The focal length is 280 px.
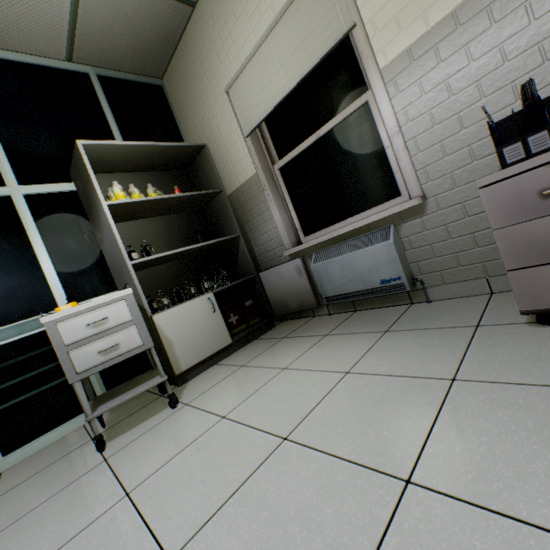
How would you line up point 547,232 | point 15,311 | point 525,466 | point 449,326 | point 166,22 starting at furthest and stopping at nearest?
point 166,22, point 15,311, point 449,326, point 547,232, point 525,466

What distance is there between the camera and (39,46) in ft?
8.27

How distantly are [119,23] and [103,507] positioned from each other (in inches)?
146

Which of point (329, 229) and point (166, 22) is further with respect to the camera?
point (166, 22)

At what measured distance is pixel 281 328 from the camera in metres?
2.88

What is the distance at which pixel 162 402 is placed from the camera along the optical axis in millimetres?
2066

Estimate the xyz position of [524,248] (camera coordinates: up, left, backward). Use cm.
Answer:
(11, -104, -114)

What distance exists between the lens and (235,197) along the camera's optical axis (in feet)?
10.4

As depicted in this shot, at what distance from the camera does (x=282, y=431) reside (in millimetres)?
1170

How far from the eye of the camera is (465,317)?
156 centimetres

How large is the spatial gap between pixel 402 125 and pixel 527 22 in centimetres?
66

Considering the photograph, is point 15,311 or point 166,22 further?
point 166,22

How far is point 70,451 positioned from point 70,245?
5.45 ft

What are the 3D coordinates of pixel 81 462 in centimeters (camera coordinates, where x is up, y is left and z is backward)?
(-109, 113, -160)

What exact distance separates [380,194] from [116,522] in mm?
2391

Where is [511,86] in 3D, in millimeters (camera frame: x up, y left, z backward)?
(977, -1227, -1425)

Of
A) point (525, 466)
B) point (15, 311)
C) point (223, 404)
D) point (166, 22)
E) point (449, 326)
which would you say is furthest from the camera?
point (166, 22)

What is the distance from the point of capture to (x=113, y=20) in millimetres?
2533

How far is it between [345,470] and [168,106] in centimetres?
407

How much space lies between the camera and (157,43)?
292 centimetres

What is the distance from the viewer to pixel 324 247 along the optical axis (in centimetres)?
253

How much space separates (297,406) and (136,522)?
2.41 ft

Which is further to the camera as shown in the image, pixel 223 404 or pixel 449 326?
pixel 223 404
